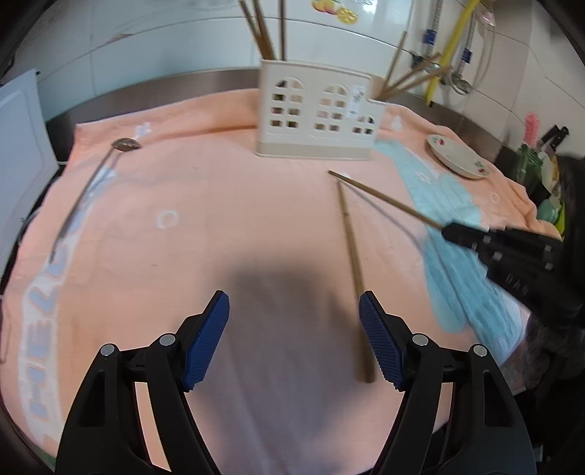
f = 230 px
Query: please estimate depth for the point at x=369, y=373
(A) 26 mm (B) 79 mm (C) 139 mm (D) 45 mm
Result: (C)
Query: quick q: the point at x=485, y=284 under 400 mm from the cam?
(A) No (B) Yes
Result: (B)
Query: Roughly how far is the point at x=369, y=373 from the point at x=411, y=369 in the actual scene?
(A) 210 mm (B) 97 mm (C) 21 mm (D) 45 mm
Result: (B)
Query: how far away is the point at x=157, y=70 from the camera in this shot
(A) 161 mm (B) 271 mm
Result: (B)
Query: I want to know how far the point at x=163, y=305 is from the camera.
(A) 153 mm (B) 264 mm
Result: (A)
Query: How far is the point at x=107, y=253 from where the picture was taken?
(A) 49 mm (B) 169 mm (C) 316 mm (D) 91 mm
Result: (B)
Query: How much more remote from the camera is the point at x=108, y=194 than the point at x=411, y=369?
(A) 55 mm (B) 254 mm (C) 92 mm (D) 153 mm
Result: (D)
